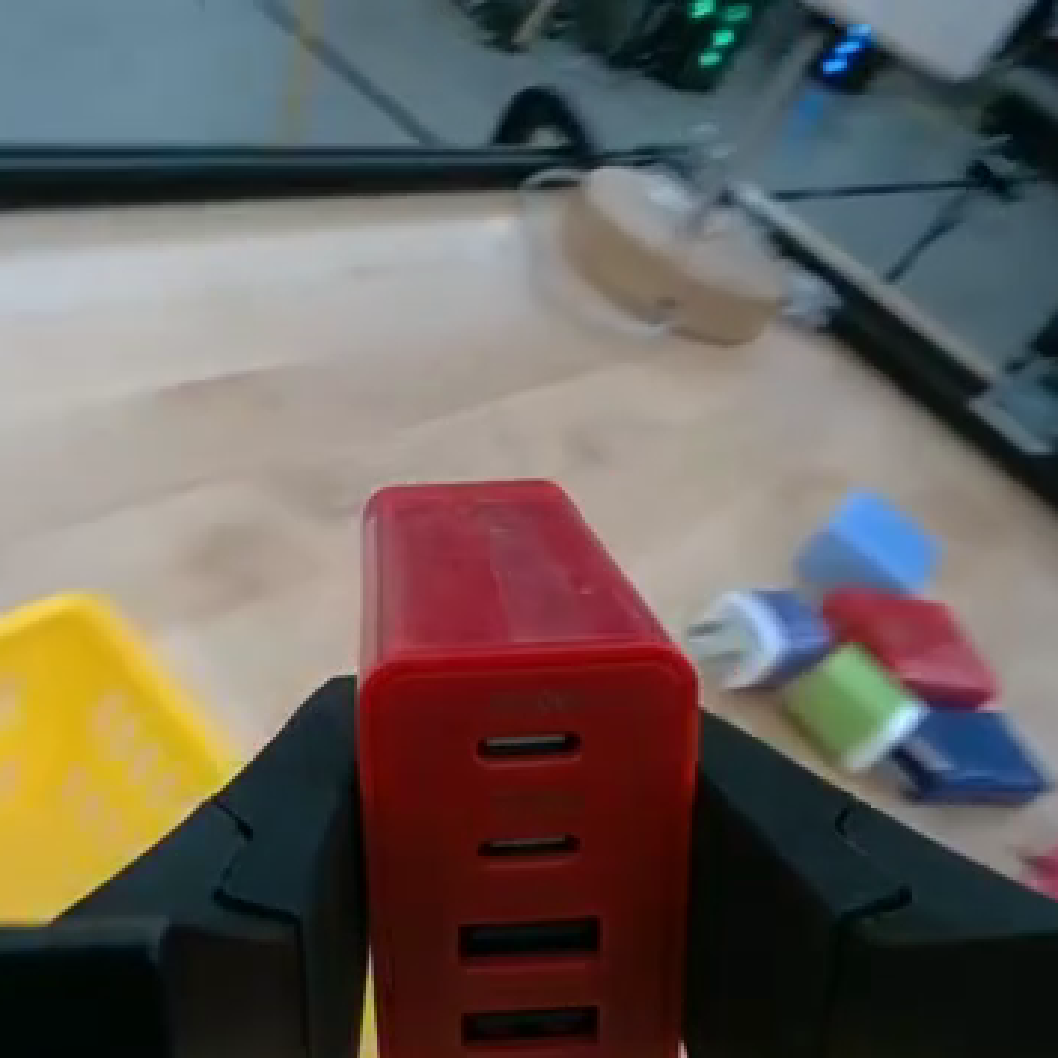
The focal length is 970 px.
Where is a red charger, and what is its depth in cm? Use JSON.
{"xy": [530, 685], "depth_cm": 7.4}
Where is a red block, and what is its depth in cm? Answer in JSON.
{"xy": [901, 625], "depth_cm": 36.9}
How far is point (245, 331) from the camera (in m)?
0.39
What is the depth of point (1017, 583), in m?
0.50
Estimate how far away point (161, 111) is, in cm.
248.0
